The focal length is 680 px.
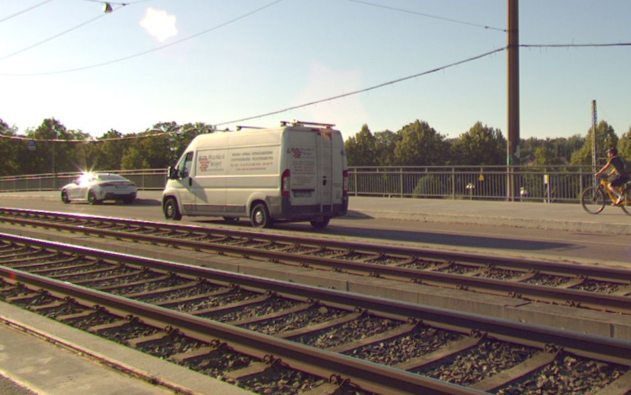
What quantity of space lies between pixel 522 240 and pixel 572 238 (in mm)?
1197

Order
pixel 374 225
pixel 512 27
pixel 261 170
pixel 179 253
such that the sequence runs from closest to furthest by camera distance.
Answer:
1. pixel 179 253
2. pixel 261 170
3. pixel 374 225
4. pixel 512 27

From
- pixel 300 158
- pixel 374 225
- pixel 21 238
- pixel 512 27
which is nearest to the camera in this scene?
pixel 21 238

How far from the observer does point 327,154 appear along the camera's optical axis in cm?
1516

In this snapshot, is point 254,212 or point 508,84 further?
point 508,84

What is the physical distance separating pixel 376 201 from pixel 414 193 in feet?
33.9

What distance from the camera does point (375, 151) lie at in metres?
16.1

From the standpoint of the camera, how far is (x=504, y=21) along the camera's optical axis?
2309 centimetres

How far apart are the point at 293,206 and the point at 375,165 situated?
86.0 inches

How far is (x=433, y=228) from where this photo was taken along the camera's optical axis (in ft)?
57.0

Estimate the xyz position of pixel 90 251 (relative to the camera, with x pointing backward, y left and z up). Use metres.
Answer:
(-10.64, 3.25, -0.75)

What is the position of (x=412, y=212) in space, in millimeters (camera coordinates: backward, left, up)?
(-20632, -2993, -461)

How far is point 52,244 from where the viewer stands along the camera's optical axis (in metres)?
11.5

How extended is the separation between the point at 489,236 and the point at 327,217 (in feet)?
12.1

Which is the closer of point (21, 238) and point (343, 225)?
point (21, 238)

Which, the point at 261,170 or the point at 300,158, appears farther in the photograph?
the point at 261,170

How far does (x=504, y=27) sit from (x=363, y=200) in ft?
35.7

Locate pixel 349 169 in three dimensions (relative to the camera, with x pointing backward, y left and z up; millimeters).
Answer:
(-15586, -826, 635)

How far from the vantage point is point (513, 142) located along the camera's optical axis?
23226 millimetres

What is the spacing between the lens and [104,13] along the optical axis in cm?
2747

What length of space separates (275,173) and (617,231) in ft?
26.8

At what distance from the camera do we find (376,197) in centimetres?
1616

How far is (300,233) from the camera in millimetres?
13715
